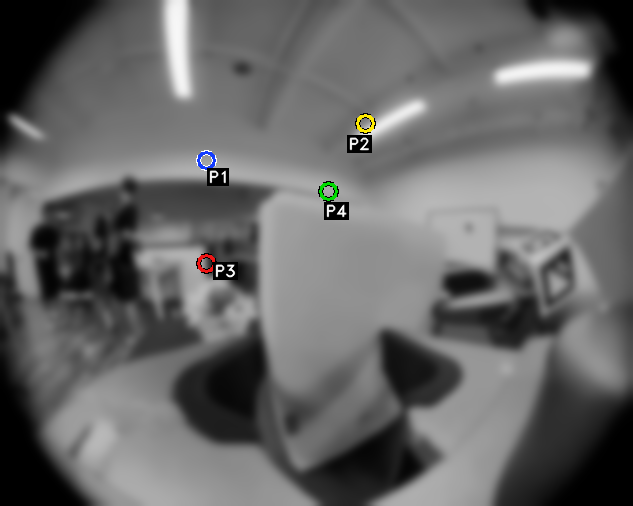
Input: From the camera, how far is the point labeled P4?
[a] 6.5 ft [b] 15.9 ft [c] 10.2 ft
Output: [c]
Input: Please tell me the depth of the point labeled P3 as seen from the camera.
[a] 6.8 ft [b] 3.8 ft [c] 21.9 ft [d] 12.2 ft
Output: [a]
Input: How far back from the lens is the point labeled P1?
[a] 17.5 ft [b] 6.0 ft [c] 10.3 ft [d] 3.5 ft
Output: [b]
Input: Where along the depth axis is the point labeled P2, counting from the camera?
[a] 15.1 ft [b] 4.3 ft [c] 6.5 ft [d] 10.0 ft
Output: [c]
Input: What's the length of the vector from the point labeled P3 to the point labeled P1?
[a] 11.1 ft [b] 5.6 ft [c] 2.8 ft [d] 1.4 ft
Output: [b]
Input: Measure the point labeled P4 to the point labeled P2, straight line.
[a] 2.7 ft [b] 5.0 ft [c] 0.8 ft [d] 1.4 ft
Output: [b]
